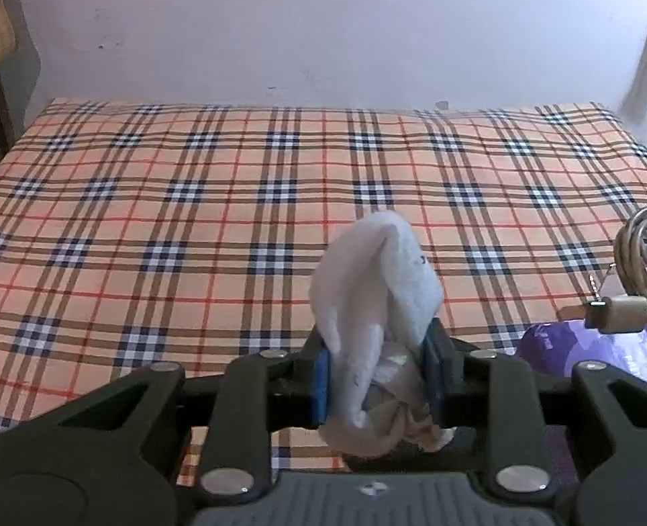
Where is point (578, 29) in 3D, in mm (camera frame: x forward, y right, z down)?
(943, 575, -526)

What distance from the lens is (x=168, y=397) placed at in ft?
0.289

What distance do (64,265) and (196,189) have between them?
0.161m

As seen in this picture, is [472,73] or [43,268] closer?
[43,268]

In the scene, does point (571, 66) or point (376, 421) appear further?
point (571, 66)

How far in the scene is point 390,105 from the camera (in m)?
1.104

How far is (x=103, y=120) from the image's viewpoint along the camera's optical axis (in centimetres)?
61.6

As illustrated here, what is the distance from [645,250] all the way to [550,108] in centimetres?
62.9

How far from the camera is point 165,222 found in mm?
476

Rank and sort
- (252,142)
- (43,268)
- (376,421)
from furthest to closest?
(252,142) > (43,268) > (376,421)

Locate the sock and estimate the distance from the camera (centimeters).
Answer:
(380, 290), 13.0 centimeters

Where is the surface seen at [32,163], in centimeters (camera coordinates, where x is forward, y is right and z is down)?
(54.3, -36.8, -11.4)

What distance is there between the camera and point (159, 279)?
0.422 meters

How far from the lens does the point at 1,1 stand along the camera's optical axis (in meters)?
0.760

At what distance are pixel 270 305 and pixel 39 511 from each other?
354 millimetres

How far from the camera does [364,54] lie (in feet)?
3.354

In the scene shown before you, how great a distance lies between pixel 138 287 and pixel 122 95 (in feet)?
2.823

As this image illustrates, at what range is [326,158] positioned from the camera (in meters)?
0.560

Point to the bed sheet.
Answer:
(219, 189)

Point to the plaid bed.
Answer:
(179, 230)
